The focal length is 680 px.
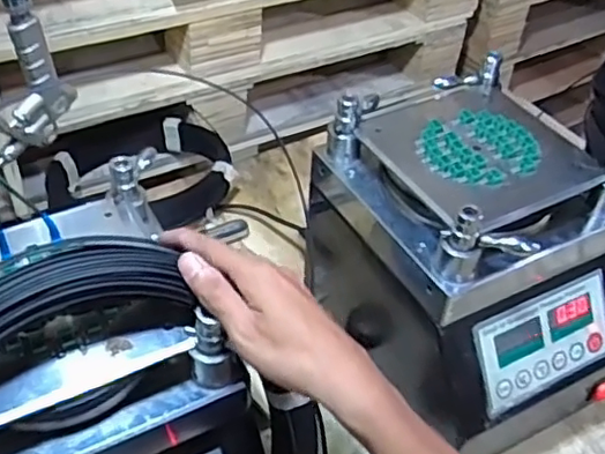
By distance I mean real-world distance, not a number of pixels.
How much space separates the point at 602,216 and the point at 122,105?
0.663 meters

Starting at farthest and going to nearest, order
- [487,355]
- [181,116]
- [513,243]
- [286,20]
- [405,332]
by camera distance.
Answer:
1. [286,20]
2. [181,116]
3. [405,332]
4. [487,355]
5. [513,243]

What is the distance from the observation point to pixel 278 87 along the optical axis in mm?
1301

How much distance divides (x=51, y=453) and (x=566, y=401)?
1.795 feet

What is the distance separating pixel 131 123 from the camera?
1029 millimetres

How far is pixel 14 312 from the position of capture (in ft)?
1.364

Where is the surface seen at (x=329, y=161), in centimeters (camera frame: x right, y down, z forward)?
(2.6, -6.5, 67.5)

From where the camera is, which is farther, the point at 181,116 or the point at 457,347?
the point at 181,116

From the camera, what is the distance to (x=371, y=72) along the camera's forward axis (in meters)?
1.317

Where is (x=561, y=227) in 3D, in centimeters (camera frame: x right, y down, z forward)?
(22.7, 0.0, 61.0)

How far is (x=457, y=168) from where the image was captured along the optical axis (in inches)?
23.82

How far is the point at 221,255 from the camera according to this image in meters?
0.450

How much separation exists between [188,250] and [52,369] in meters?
0.119

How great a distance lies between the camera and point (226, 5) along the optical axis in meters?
1.004

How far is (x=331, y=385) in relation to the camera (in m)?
0.401

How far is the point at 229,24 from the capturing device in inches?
40.13

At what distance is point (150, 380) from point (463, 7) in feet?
3.341

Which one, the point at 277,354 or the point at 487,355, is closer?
the point at 277,354

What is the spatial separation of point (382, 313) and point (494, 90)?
27.3 cm

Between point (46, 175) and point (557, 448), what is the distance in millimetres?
741

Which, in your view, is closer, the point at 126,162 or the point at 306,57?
the point at 126,162

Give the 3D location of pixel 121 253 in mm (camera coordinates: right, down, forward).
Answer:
(-119, 17, 443)

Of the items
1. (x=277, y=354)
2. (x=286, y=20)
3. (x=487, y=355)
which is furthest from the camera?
(x=286, y=20)
